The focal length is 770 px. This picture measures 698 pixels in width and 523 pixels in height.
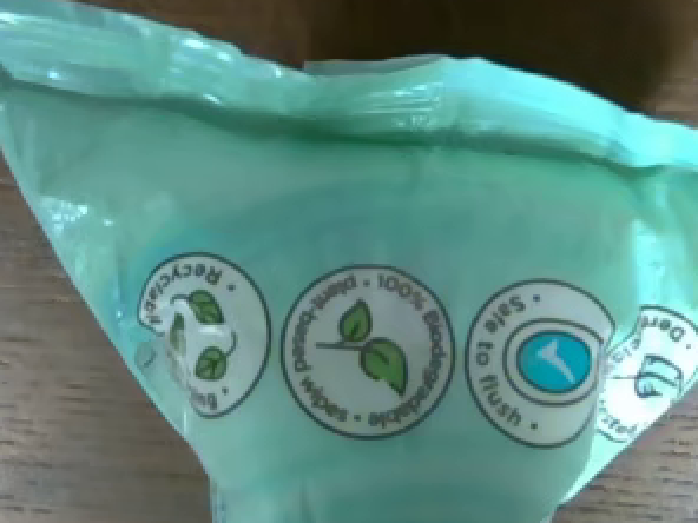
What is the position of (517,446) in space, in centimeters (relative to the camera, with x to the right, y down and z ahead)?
(1.5, 1.6, 6.6)

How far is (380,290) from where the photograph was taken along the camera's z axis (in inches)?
2.69

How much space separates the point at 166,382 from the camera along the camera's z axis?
75mm

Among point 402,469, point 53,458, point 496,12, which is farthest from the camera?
point 53,458

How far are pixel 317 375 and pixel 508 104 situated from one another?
3.5cm

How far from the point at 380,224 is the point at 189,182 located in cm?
2.0

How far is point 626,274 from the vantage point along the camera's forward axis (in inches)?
2.95

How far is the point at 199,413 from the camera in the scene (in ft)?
0.234

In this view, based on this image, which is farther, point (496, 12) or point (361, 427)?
point (496, 12)

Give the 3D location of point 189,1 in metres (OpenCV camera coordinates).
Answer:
(-0.020, -0.033, 0.100)

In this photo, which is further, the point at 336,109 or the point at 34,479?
the point at 34,479

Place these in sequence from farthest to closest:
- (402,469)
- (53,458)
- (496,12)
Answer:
(53,458), (496,12), (402,469)

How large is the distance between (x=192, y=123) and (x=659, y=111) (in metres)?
0.059

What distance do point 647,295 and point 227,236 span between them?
44 mm

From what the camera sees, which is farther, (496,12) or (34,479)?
(34,479)

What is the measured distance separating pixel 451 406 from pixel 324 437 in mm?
12

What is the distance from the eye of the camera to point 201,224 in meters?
0.075

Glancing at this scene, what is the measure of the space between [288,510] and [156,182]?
0.114 ft

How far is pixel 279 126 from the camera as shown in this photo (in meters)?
0.082

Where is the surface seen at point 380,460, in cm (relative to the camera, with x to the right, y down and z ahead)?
(0.3, 1.7, 6.7)

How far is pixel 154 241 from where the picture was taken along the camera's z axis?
0.251ft

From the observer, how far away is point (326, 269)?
0.070m

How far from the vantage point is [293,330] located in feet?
0.228
